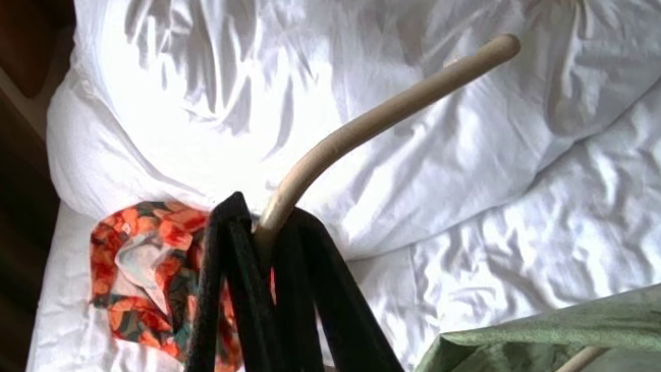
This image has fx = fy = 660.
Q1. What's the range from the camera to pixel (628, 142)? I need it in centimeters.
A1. 92.8

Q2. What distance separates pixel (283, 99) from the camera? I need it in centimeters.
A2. 88.5

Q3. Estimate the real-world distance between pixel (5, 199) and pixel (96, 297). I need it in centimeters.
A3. 103.4

